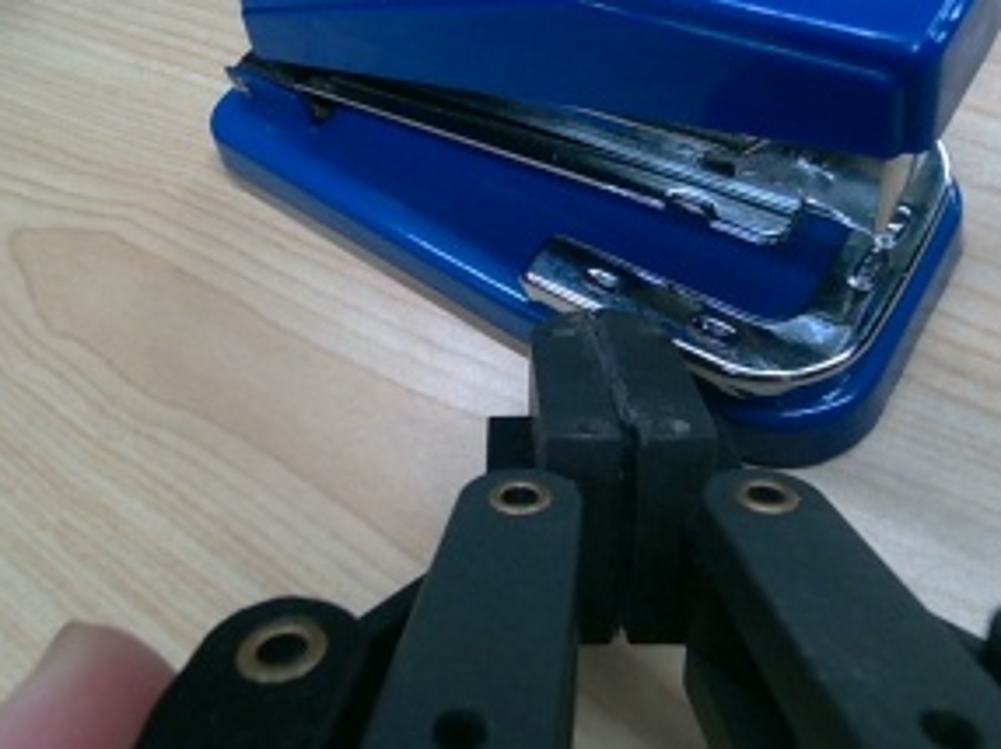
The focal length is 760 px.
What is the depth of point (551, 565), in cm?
6.2
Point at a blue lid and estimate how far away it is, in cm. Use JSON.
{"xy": [799, 33], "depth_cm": 7.7}
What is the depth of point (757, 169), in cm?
10.9
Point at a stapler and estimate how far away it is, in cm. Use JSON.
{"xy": [729, 218], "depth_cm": 10.9}
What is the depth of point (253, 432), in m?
0.124
